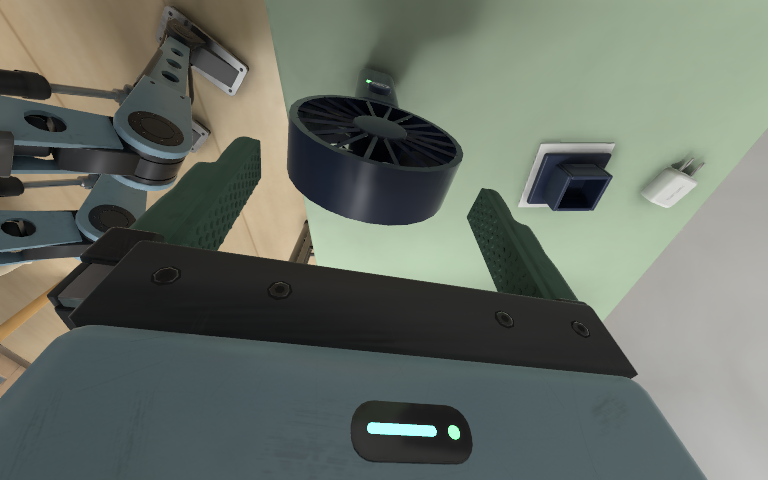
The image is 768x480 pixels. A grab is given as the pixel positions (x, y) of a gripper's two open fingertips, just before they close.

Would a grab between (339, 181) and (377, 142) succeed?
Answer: No

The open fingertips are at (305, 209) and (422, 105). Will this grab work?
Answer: Yes

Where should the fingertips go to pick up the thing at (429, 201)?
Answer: [[357, 80], [359, 223]]

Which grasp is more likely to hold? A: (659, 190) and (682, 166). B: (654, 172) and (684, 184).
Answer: B

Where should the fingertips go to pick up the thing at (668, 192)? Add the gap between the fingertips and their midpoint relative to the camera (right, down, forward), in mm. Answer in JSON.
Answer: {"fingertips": [[645, 203], [699, 150]], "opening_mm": 78, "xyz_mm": [367, -78, 374]}

